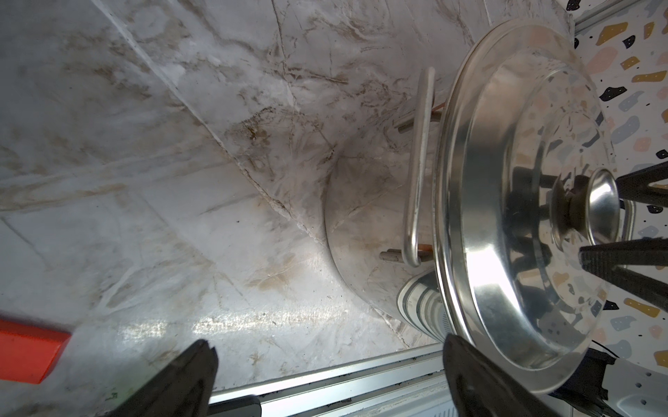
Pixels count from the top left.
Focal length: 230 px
left or right for the lid @ column 527, row 200
Answer:
right
Camera frame question: should the TCP go up or down to point at the lid @ column 527, row 200?
Answer:
up
What's the camera's distance to the lid @ column 527, row 200 (inches)? Roughly is fine.
Answer:
6in
